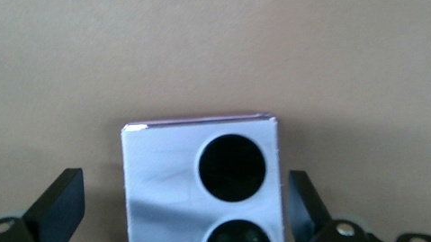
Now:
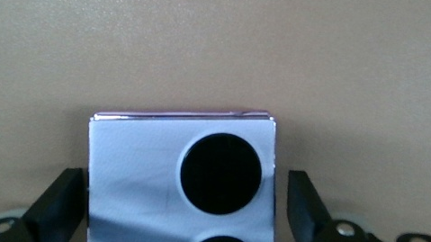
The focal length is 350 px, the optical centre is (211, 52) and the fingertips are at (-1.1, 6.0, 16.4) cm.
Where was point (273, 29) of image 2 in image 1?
[270, 39]
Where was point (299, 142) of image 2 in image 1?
[301, 136]
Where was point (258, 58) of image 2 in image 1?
[260, 66]
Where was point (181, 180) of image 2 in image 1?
[199, 175]
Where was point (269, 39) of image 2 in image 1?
[267, 48]
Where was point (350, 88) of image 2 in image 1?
[345, 86]
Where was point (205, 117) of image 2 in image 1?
[215, 121]
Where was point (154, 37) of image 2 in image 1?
[168, 56]
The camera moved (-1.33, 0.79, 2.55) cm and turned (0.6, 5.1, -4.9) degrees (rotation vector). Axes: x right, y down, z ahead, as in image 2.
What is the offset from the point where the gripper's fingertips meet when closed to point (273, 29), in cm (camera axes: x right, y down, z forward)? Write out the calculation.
In image 1: (270, 39)
Lens distortion: small
With the camera's turn undone = (270, 39) rotated by (-0.6, -5.1, 4.9) degrees = (239, 46)
Disparity in x = 239 - 273 = -34 px
Pixels from centre = 239 - 211 = 28 px
Depth = (focal length · move right - pixels from centre · move ahead) / disparity = (350 · (-1.33) - 28 · 2.55) / (-34) = (-465.5 - 71.4) / (-34) = -536.9 / (-34) = 15.8 cm
Right of the camera = (x - centre x) · depth / focal length = (273 - 211) · 15.8 / 350 = 2.8 cm
Down from the camera = (y - centre y) · depth / focal length = (29 - 52) · 15.8 / 350 = -1.0 cm
Offset = (right, down, depth) - fingertips = (2.8, -1.0, 15.8) - (-1.1, 6.0, 16.4) = (3.9, -7.0, -0.6) cm
Would the fingertips close on that exact spot? no
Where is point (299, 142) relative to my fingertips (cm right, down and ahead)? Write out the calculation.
In image 1: (301, 136)
Lens distortion: small
With the camera's turn undone = (301, 136) rotated by (-0.6, -5.1, 4.9) degrees = (261, 144)
Disparity in x = 261 - 299 = -38 px
Pixels from centre = 261 - 211 = 50 px
Depth = (focal length · move right - pixels from centre · move ahead) / disparity = (350 · (-1.33) - 50 · 2.55) / (-38) = (-465.5 - 127.5) / (-38) = -593 / (-38) = 15.6 cm
Right of the camera = (x - centre x) · depth / focal length = (299 - 211) · 15.6 / 350 = 3.9 cm
Down from the camera = (y - centre y) · depth / focal length = (142 - 52) · 15.6 / 350 = 4.0 cm
Offset = (right, down, depth) - fingertips = (3.9, 4.0, 15.6) - (-1.1, 6.0, 16.4) = (5.0, -2.0, -0.8) cm
Would the fingertips close on that exact spot? no
